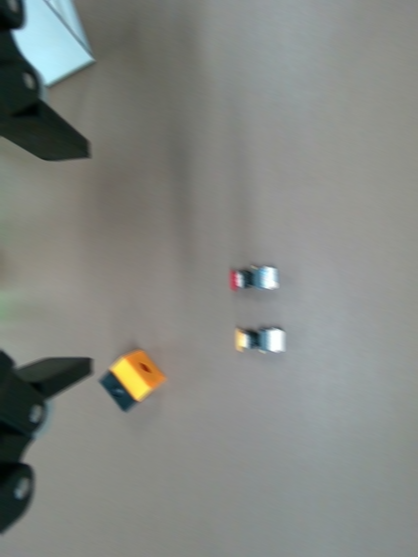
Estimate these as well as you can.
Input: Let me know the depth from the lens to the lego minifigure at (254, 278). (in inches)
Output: 22.2 inches
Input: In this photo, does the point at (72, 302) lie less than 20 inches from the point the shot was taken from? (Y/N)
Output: N
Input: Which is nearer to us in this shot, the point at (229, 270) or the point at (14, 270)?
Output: the point at (229, 270)
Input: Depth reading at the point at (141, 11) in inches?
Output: 25.8 inches
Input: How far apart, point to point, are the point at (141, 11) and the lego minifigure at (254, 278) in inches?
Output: 22.5 inches
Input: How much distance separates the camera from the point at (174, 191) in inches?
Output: 24.8 inches
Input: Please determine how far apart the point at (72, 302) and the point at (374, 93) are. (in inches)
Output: 26.0 inches
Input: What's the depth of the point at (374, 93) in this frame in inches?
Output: 21.8 inches
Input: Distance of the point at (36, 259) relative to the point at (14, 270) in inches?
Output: 2.3 inches
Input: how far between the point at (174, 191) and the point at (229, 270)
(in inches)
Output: 7.1 inches
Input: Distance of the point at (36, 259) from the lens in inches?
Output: 27.3 inches
